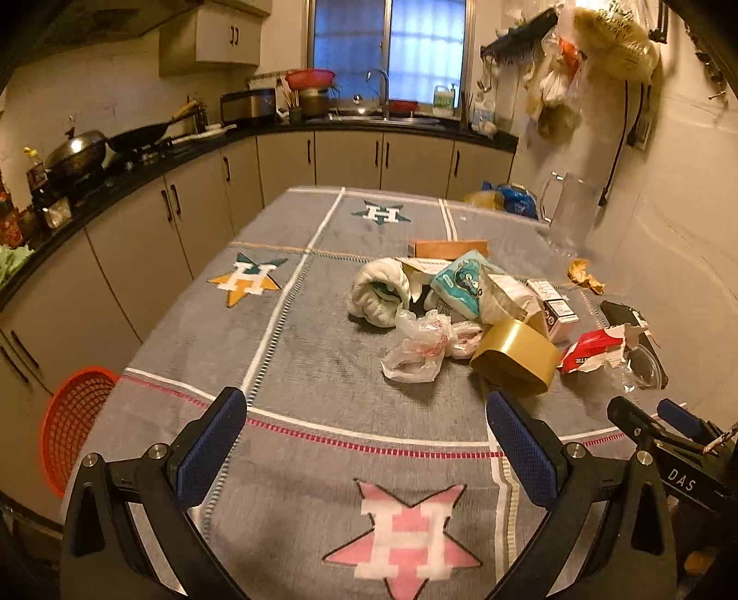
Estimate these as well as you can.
Compared with the crumpled translucent plastic bag at (418, 346), is the spot at (390, 219) closer to the camera? (Y/N) -> N
Estimate the distance between the camera and the spot at (293, 75). I need it in m. -> The camera is 1.309 meters from the spot at (293, 75).
What's the camera's distance to the white rolled cloth at (381, 291)? I need it in m. -> The depth is 0.262 meters.
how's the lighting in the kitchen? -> warm and a bit dim
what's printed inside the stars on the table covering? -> each star has a big white letter h on it.
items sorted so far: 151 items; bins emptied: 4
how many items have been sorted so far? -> 151 items have been sorted so far.
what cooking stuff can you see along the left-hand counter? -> a wok, a lidded pan and some bottles
0.3 meters — is the spot at (580, 153) closer than that to the camera? (Y/N) -> N
